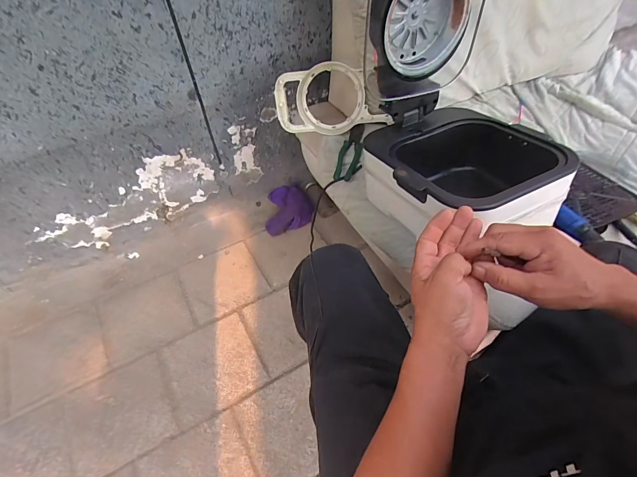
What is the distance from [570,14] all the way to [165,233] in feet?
4.724

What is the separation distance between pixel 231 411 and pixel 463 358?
740mm

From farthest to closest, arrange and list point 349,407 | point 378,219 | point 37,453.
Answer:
point 37,453
point 378,219
point 349,407

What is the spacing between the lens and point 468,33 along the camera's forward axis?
2.327ft

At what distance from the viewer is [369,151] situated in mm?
691

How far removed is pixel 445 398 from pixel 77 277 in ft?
3.954

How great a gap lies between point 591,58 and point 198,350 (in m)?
1.507

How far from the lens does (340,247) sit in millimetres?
615

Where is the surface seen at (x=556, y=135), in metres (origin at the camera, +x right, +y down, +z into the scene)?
(0.673, -0.293, 0.994)

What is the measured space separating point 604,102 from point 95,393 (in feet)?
5.322

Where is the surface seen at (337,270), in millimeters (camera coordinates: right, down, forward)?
(31, 53, 577)

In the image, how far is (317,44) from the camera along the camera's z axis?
102.2 cm

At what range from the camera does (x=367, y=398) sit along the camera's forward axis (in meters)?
0.476

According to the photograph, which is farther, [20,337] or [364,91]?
[20,337]

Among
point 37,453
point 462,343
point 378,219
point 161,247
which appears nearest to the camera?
point 462,343

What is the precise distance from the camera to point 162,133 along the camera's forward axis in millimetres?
981

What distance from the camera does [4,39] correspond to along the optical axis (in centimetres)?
68.8

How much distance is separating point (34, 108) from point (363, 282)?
0.827m

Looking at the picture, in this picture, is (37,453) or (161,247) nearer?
(37,453)

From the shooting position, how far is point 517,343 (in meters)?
0.584

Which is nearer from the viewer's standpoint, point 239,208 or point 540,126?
point 540,126

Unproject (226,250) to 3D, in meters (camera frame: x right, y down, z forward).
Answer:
(-0.324, 0.043, 1.237)

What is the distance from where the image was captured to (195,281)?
1.165m
